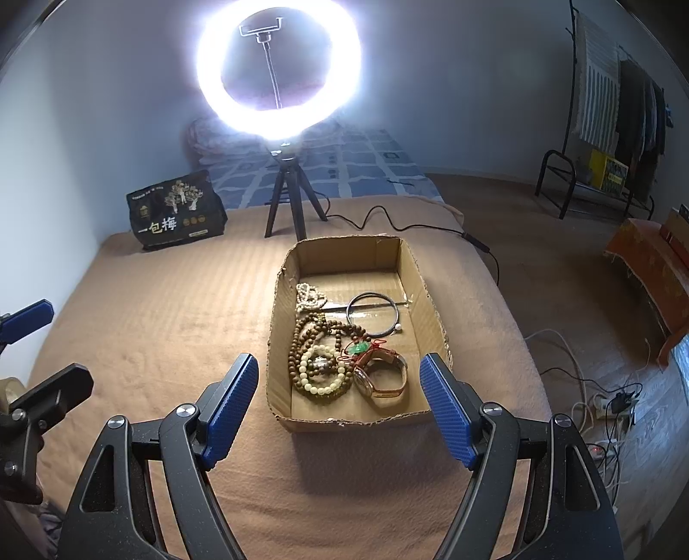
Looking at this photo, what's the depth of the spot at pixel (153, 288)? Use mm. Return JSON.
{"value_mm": 430}
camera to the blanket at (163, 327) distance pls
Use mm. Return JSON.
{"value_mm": 359}
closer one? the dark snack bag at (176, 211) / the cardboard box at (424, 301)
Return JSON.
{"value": "cardboard box"}
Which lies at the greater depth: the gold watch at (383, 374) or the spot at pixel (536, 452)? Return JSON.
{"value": "gold watch at (383, 374)"}
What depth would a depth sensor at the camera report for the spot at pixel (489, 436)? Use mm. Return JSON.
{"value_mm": 62}
